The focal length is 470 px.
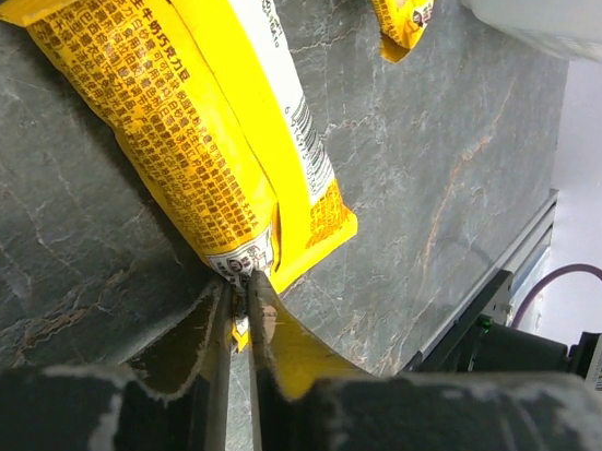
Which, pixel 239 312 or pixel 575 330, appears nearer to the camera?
pixel 239 312

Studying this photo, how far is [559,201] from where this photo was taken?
609mm

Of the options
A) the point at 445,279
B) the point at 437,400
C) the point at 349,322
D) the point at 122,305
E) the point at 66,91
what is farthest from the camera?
the point at 445,279

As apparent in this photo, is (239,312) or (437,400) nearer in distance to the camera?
(437,400)

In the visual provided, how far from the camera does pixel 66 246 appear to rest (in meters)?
0.105

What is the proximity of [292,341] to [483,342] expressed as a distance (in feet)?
1.025

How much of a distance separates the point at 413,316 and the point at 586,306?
0.438 meters

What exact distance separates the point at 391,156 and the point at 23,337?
0.581ft

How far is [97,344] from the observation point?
0.117m

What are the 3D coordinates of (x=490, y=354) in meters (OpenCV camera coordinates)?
(0.134, 0.093, 0.359)

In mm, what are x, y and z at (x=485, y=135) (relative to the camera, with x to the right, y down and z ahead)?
(124, -61, 338)

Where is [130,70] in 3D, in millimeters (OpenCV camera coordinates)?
(-34, -31, 90)

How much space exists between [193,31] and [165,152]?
0.026 meters

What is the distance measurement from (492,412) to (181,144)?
0.278ft

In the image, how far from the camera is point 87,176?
0.348 feet

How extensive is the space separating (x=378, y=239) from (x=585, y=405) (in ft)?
0.664

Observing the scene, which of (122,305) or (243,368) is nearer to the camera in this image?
(122,305)

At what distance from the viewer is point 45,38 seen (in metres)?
0.084

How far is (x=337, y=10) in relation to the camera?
17.3 cm

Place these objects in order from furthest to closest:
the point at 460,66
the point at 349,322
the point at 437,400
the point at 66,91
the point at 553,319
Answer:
the point at 553,319 > the point at 460,66 > the point at 349,322 > the point at 66,91 > the point at 437,400

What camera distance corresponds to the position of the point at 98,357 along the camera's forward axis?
4.64 inches

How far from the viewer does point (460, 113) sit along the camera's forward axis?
0.955ft

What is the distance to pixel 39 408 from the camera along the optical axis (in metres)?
0.030
